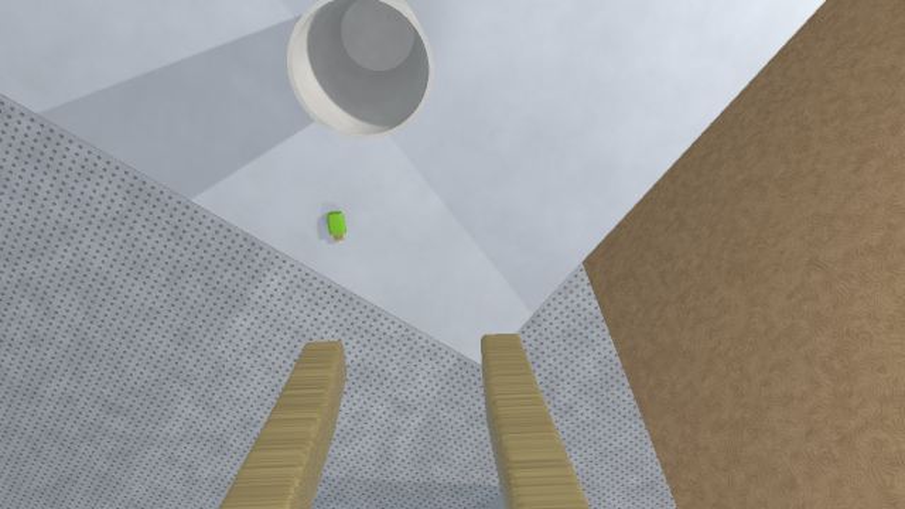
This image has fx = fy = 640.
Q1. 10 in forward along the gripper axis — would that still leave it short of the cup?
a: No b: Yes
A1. b

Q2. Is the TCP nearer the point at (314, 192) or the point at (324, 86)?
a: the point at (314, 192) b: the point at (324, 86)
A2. b

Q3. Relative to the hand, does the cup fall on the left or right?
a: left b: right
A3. a

